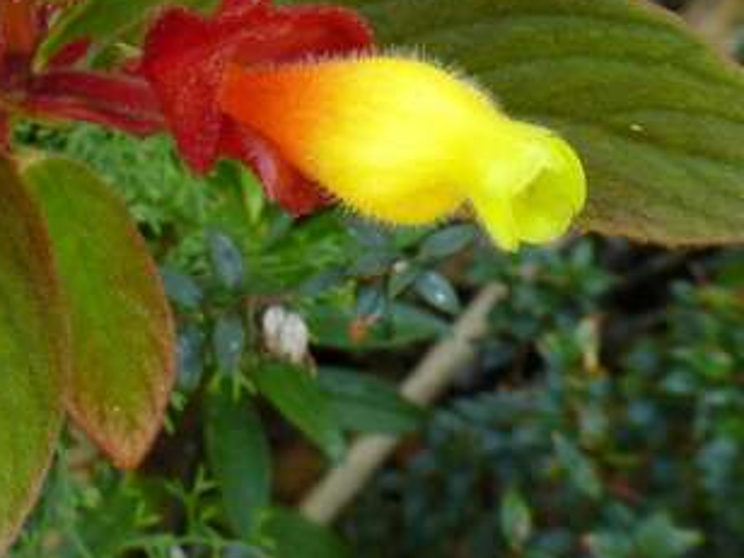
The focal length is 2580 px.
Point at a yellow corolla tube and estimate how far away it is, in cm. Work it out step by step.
Location: (414, 143)
Edge pixels: (225, 80), (583, 201)
Apparent size = √((583 - 225)² + (201 - 80)²) = 378 px
True size ≈ 3.1 cm
Distance from the camera = focal length · true size / apparent size = 2580 · 3.1 / 378 = 21.2 cm
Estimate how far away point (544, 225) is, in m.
0.210
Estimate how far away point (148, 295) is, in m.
0.247
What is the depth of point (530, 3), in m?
0.241
